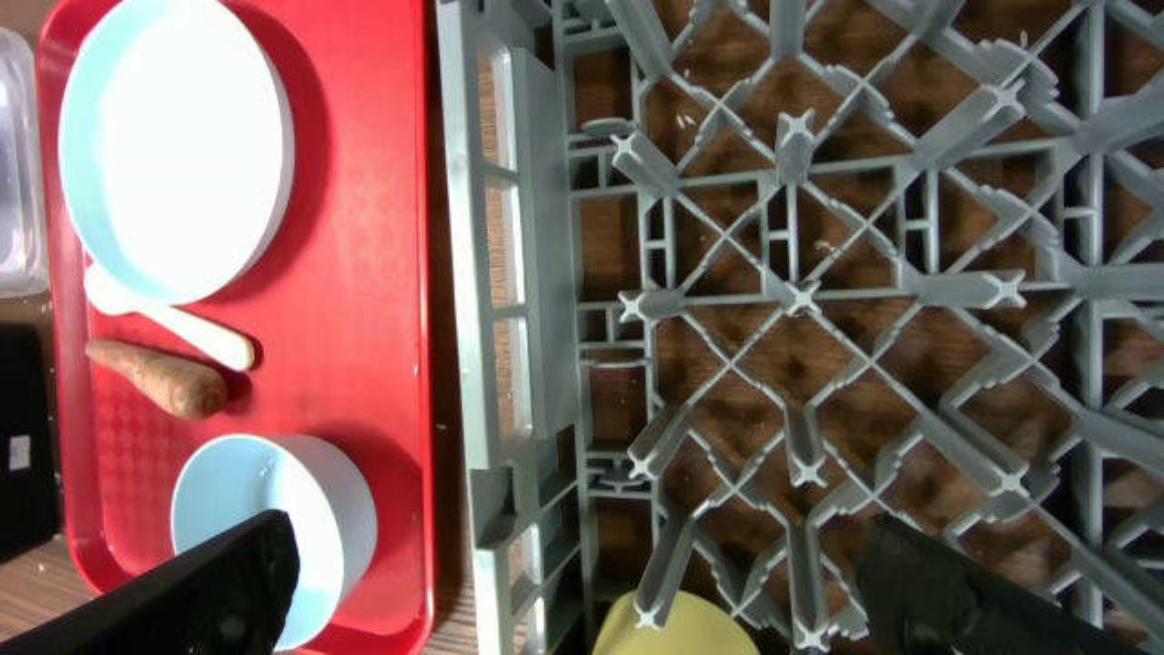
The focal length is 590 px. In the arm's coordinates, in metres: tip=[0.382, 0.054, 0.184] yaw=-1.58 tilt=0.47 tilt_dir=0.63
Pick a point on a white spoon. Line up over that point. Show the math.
White spoon: pixel (215, 339)
Going straight down, the gripper lands at: (695, 380)
Gap right in the picture ~ -0.290 m
Gap up in the picture ~ 0.010 m
Picture right, in the arm's axes = (cos(yaw), sin(yaw)) = (cos(-1.58), sin(-1.58)) = (-0.009, -1.000)
Picture up, in the arm's axes = (-sin(yaw), cos(yaw)) = (1.000, -0.009)
Move = gap right * picture right + gap up * picture up = -0.290 * (-0.009, -1.000) + 0.010 * (1.000, -0.009) = (0.013, 0.290) m
New position = tip + move = (0.382, 0.054) + (0.013, 0.290) = (0.395, 0.344) m
Distance to move = sqrt(0.013**2 + 0.290**2) = 0.290 m
Lined up before the move (within 0.02 m)? 0.290 >= 0.02, so no
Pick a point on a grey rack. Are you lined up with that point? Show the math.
Grey rack: pixel (519, 151)
Going straight down, the gripper lands at: (695, 380)
Gap right in the picture ~ -0.064 m
Gap up in the picture ~ 0.095 m
Picture right, in the arm's axes = (cos(yaw), sin(yaw)) = (cos(-1.58), sin(-1.58)) = (-0.009, -1.000)
Picture up, in the arm's axes = (-sin(yaw), cos(yaw)) = (1.000, -0.009)
Move = gap right * picture right + gap up * picture up = -0.064 * (-0.009, -1.000) + 0.095 * (1.000, -0.009) = (0.096, 0.063) m
New position = tip + move = (0.382, 0.054) + (0.096, 0.063) = (0.478, 0.117) m
Distance to move = sqrt(0.096**2 + 0.063**2) = 0.115 m
Lined up (within 0.02 m)? 0.115 >= 0.02, so no
